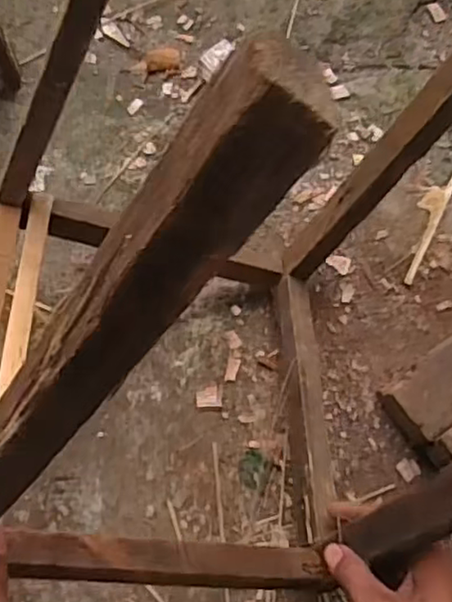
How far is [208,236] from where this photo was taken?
174mm

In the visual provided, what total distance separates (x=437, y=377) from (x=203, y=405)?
214mm

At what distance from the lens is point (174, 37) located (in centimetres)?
76.5

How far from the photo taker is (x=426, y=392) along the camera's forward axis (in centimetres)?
58.1

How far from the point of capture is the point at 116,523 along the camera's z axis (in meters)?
0.572

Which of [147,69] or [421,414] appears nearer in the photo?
[421,414]

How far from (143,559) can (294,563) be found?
116 millimetres

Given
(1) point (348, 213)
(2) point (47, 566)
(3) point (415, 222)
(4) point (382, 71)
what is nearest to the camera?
(2) point (47, 566)

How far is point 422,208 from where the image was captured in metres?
0.686

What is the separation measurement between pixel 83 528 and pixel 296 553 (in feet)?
0.661

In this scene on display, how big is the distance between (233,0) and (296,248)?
0.366m

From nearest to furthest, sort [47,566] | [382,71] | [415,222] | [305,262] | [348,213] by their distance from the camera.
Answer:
[47,566] < [348,213] < [305,262] < [415,222] < [382,71]

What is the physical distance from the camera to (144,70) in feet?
2.445

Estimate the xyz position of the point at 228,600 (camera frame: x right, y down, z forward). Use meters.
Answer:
(0.002, 0.252, 0.551)

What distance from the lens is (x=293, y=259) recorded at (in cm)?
61.2

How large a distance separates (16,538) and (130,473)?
0.702 ft

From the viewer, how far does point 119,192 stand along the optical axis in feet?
2.239

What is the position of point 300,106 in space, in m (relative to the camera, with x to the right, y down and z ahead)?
(0.017, -0.044, 0.144)

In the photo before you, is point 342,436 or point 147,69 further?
point 147,69

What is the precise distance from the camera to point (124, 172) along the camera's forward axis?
69.4 cm

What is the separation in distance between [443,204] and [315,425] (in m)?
0.298

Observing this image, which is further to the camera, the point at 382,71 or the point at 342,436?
the point at 382,71

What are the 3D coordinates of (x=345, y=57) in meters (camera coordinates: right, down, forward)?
(0.144, -0.293, 0.768)
